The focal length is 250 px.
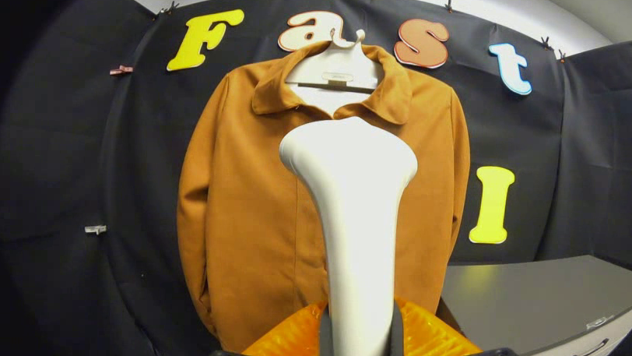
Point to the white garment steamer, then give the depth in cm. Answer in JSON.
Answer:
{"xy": [359, 228], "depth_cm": 11.4}

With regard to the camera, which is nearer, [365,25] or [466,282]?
[466,282]

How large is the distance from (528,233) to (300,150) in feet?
3.402

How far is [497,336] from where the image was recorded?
0.184 metres

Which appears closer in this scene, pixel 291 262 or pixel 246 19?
pixel 291 262

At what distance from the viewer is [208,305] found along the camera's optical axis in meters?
0.367

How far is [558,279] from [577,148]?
80.9cm

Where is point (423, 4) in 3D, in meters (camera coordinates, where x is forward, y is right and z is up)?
(0.715, 0.370, 0.808)

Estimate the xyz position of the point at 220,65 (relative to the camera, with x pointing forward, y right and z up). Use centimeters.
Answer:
(74.1, -33.8, 42.9)

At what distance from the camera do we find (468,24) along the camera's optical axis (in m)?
0.701

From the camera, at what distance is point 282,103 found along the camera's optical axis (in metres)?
0.330

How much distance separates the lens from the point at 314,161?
0.130 m

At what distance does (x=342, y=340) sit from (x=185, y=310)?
3.248ft

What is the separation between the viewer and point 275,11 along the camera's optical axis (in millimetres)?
735

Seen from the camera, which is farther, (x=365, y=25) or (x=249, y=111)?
(x=365, y=25)

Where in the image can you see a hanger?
[334,68]

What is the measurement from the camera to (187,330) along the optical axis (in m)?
0.772

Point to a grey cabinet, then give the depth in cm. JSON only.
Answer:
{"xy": [545, 306], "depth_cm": 21.1}

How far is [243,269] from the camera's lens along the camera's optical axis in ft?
1.085

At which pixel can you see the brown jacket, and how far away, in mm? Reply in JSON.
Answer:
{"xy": [250, 213], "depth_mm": 340}

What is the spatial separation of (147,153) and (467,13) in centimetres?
137.4
